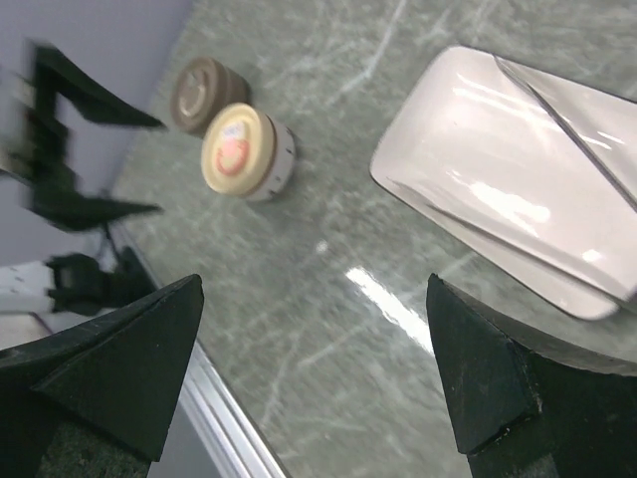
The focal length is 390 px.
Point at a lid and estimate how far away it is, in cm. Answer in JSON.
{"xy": [237, 148], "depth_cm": 48.6}
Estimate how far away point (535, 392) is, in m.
0.070
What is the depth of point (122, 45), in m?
0.722
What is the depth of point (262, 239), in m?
0.531
